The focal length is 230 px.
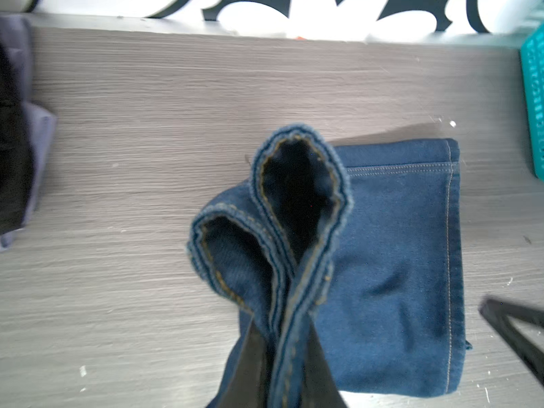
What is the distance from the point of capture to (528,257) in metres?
0.304

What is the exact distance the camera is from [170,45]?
0.952 ft

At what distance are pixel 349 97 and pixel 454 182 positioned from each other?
0.165 metres

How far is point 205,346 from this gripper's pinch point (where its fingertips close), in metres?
0.214

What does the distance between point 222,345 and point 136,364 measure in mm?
95

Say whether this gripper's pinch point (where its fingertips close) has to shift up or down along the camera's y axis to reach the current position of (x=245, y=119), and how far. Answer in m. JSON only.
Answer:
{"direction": "up", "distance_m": 0.150}

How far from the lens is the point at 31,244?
0.261m

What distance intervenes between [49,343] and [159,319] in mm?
115

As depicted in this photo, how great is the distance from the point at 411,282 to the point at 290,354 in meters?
0.272

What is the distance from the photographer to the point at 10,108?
0.772 feet

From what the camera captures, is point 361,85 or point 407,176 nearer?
point 407,176

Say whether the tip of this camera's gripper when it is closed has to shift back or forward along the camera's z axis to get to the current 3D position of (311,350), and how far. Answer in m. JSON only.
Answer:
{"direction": "back", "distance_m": 0.025}

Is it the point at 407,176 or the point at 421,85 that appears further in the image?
the point at 421,85

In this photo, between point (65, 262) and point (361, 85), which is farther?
point (361, 85)

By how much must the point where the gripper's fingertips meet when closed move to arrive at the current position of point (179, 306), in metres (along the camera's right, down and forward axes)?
(-0.108, 0.063, 0.171)

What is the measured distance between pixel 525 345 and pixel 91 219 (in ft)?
1.379

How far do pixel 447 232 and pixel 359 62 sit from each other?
9.41 inches

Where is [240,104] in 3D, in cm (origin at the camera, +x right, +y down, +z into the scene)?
(-4.0, -12.1, 29.1)

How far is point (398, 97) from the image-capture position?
30.8 centimetres

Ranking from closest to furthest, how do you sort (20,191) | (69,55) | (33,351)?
1. (20,191)
2. (33,351)
3. (69,55)

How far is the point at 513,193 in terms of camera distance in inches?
12.16

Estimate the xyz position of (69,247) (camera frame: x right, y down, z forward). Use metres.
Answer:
(-0.229, 0.046, 0.264)

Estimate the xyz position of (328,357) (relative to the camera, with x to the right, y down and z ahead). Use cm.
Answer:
(6.5, 16.3, 26.5)

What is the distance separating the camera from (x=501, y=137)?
0.314 metres

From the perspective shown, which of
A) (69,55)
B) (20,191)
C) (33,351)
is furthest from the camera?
(69,55)

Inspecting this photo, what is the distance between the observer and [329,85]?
0.991ft

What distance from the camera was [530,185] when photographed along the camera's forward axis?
31.2 cm
